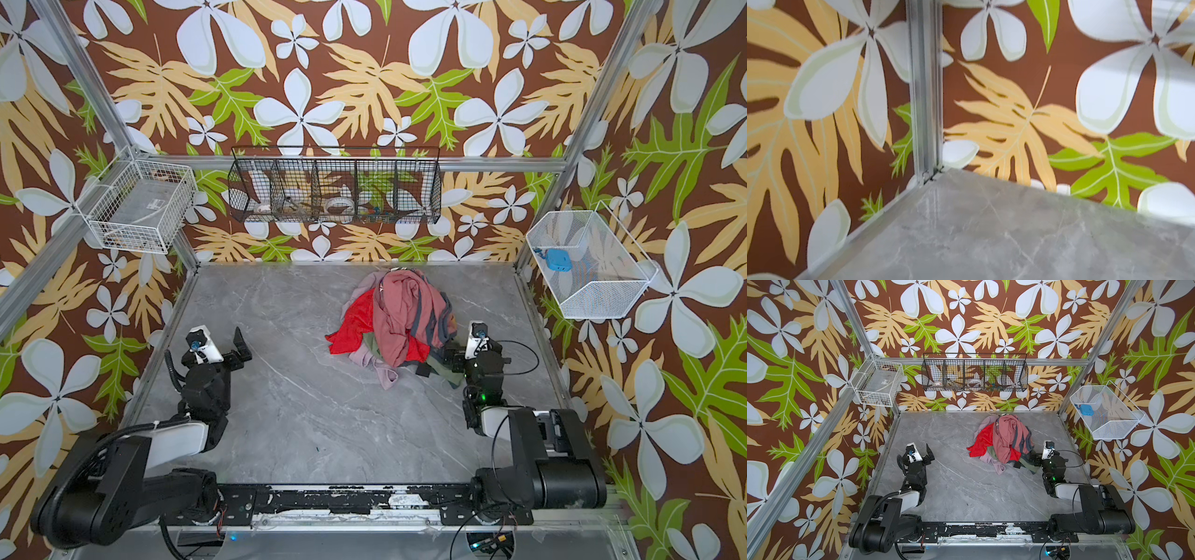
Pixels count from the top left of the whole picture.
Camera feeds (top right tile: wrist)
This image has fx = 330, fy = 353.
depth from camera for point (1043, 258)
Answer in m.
About 0.362 meters.

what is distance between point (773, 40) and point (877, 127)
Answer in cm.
About 17.3 centimeters.

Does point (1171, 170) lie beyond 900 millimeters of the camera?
No.

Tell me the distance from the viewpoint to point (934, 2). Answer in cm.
About 52.0 centimeters.

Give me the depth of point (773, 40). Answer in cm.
About 34.1 centimeters.

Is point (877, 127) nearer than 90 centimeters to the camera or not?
Yes.

